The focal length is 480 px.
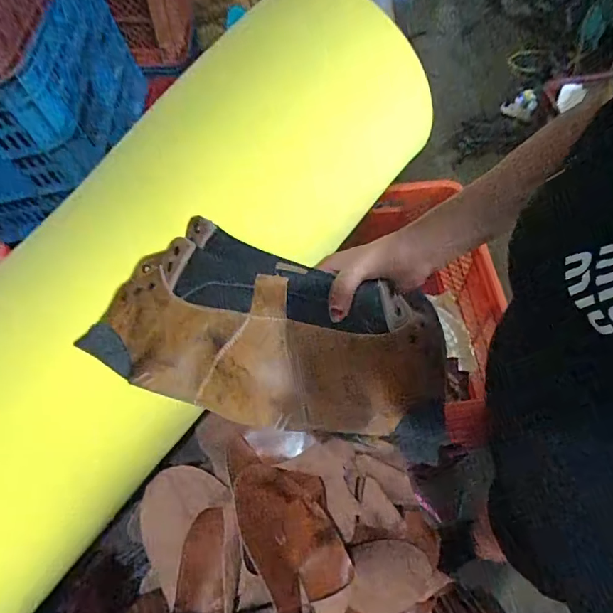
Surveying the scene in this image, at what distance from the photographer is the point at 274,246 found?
83.8 centimetres

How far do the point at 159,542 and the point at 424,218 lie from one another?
53.4 cm

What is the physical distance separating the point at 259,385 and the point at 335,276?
0.119 m

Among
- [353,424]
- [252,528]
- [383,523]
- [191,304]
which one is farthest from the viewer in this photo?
[383,523]

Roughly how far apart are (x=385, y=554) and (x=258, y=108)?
0.715 m

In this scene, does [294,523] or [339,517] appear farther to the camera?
[339,517]

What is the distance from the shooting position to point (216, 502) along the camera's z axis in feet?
2.232

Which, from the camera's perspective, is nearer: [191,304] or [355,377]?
[355,377]

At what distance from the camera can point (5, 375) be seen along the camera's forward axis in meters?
0.790

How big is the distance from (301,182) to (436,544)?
678 millimetres

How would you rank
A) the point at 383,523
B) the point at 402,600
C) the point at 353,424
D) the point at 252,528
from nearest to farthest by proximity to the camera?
1. the point at 353,424
2. the point at 252,528
3. the point at 402,600
4. the point at 383,523

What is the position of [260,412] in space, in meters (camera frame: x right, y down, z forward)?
(-0.039, 0.092, 0.413)

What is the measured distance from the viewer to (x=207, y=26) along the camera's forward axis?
4.724 feet

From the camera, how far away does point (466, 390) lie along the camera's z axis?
1.002m

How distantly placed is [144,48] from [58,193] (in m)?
0.606

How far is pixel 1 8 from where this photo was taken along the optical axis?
84.4 centimetres

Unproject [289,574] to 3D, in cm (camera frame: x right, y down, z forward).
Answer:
(-2.3, 37.1, 64.7)

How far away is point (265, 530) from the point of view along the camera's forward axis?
2.159ft

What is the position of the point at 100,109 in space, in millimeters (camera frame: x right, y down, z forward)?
(-423, -404, 1041)

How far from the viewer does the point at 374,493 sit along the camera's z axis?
841 mm

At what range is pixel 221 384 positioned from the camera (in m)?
0.426

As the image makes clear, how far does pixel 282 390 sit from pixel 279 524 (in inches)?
13.83

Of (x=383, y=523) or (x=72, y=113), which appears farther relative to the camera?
(x=72, y=113)
